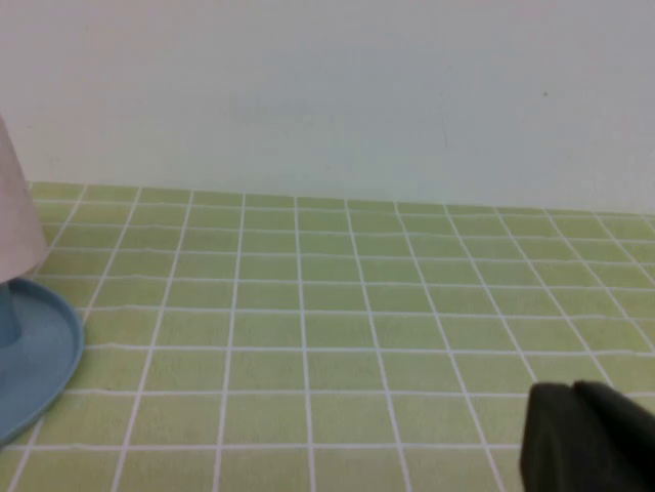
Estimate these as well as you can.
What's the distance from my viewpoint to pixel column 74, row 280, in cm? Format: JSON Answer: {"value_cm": 46.9}
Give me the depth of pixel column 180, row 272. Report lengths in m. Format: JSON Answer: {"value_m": 0.492}
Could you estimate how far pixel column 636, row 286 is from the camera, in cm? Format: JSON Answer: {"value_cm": 53.0}
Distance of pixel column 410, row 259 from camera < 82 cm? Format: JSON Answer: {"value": true}
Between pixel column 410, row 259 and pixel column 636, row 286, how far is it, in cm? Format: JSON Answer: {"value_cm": 19.1}
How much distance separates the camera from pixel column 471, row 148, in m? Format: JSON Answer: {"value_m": 0.596}
